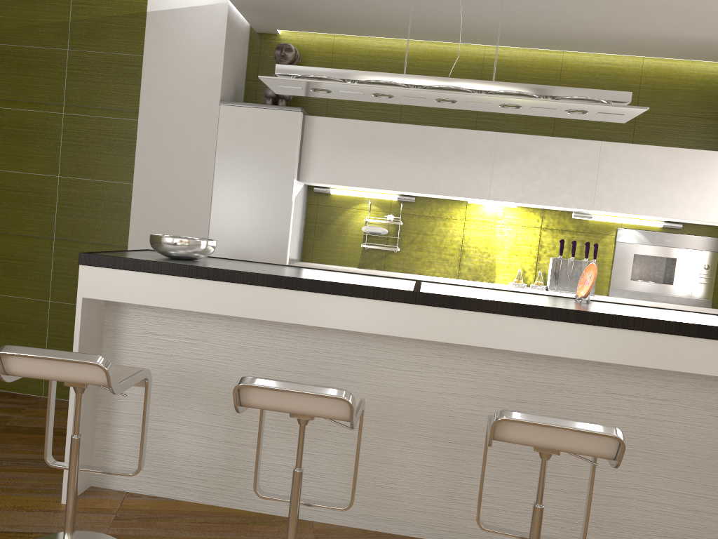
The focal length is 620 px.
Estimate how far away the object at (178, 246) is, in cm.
301.3
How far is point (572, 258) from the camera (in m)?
4.09
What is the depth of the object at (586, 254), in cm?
408.9
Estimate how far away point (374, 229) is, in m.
4.27
